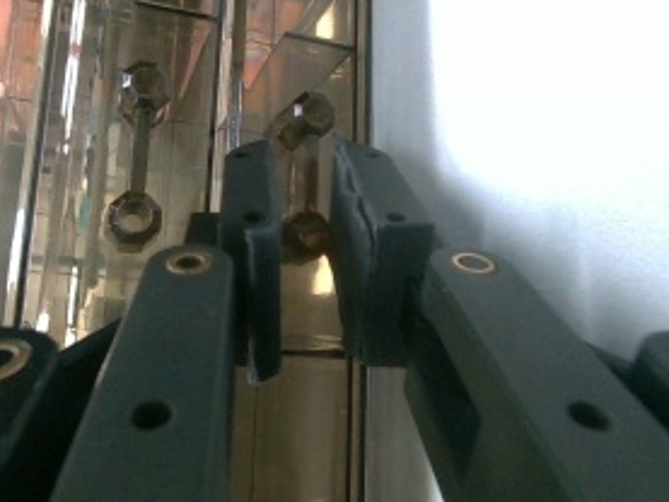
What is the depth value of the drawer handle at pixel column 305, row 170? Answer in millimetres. 101 millimetres
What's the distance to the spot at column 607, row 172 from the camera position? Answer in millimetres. 70 millimetres
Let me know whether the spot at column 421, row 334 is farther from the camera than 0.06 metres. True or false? True
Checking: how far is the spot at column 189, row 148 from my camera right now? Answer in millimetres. 99 millimetres
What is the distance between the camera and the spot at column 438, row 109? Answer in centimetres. 10.3 centimetres
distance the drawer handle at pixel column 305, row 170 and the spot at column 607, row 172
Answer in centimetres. 5.1 centimetres
